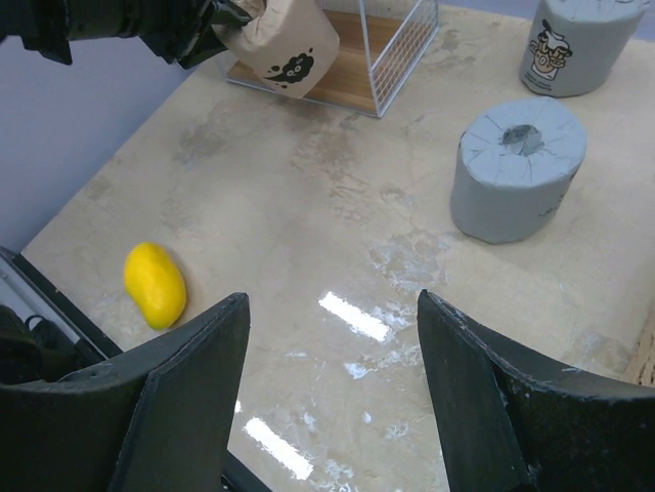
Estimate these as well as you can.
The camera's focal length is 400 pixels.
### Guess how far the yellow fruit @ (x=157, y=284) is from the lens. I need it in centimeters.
46.8 centimeters from the camera.

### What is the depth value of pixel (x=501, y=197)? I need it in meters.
About 0.364 meters from the camera.

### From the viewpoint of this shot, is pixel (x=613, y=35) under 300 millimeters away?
nope

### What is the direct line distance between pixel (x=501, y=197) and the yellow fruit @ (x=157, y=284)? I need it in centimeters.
I'd say 38.4 centimeters.

